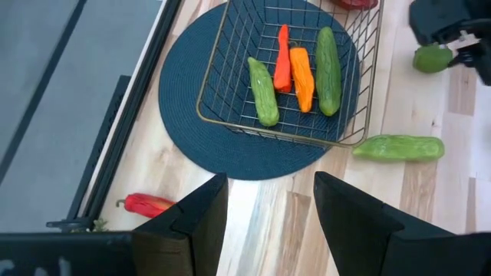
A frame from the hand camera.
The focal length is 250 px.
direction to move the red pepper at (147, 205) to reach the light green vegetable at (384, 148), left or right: right
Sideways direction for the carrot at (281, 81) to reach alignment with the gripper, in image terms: left.
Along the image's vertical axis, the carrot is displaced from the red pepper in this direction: up.
